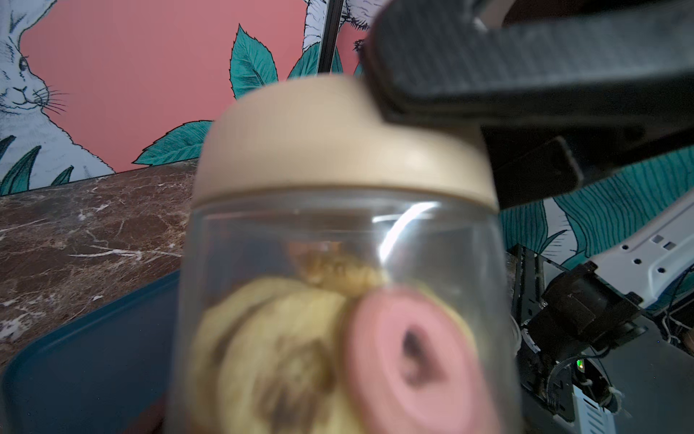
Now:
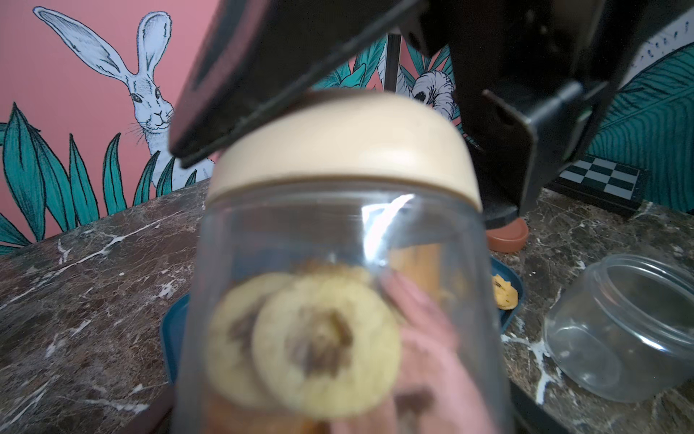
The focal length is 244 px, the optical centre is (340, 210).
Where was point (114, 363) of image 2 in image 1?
out of view
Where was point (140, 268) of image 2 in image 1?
out of view
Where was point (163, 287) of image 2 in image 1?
[6, 325]
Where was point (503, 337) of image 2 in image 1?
hidden
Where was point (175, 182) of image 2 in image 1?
[36, 178]
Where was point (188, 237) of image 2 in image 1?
[54, 256]
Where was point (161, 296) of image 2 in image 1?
[0, 337]
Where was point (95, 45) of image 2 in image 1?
out of view
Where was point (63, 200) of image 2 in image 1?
out of view
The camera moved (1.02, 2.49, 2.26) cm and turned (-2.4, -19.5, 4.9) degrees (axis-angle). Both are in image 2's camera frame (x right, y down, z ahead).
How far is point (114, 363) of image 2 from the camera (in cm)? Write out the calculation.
Match in image 1: out of view, so can't triangulate
Depth by eye ≈ 26.0 cm
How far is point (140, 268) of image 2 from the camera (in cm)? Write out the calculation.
Match in image 1: out of view, so can't triangulate
Depth by eye ≈ 35.5 cm
